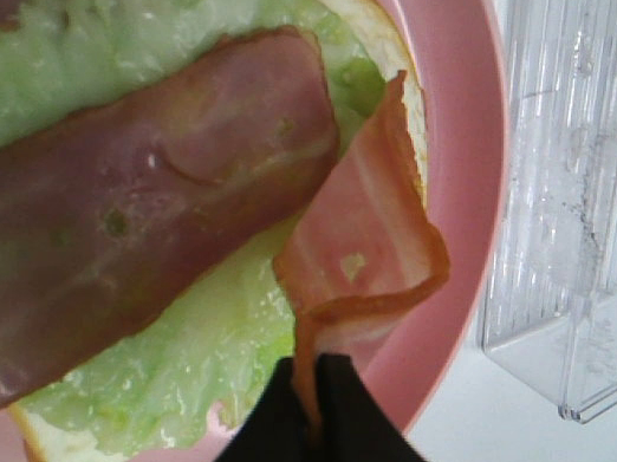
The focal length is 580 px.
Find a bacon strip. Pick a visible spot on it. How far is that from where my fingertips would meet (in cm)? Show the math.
Where the fingertips would meet: pixel (309, 398), depth ≈ 12.1 cm
Bacon strip: pixel (71, 235), depth ≈ 11.6 cm
Forward = object depth - fingertip depth = 11.6 - 12.1 = -0.5 cm
Right of the fingertips ≈ -4.7 cm
Down from the fingertips ≈ -3.4 cm
Distance = sqrt(forward^2 + right^2 + down^2) = sqrt((-0.5)^2 + (-4.7)^2 + (-3.4)^2) = 5.8 cm
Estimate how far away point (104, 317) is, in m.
0.12
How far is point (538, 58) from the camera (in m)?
0.23
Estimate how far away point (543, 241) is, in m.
0.24
